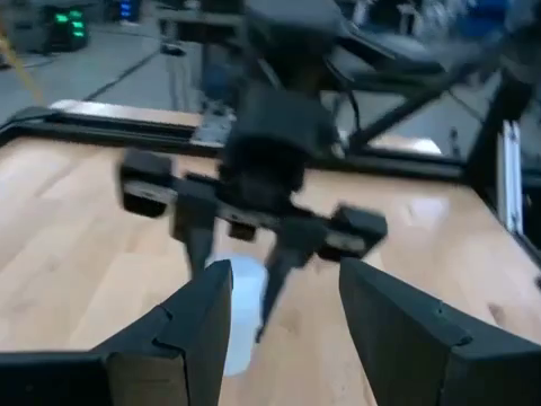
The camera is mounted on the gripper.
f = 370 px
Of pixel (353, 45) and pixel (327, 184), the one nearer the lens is pixel (327, 184).
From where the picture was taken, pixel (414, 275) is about 39 centimetres away.
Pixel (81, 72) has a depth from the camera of 352 centimetres.
